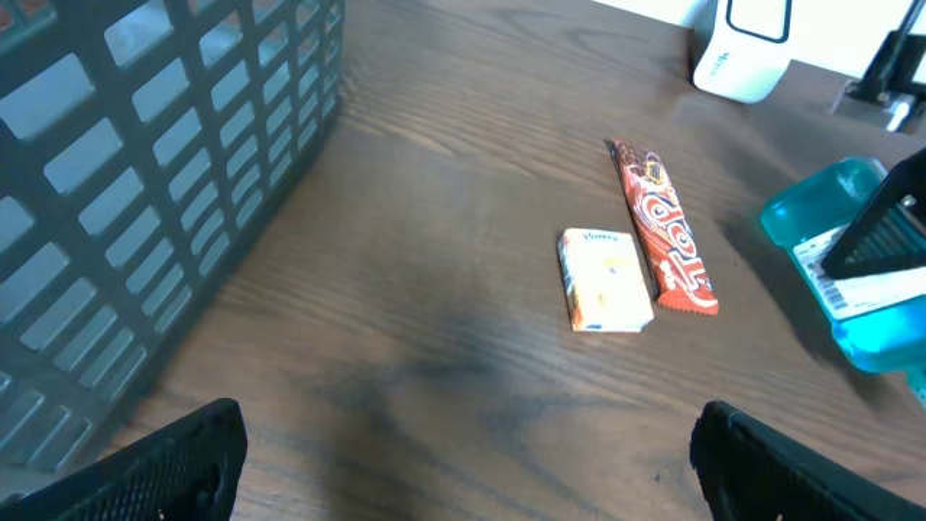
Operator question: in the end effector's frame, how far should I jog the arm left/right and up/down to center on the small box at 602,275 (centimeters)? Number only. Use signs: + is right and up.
9.7, -8.4
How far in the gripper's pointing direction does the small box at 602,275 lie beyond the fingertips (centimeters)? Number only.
22.6
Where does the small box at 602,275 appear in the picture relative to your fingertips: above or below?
above
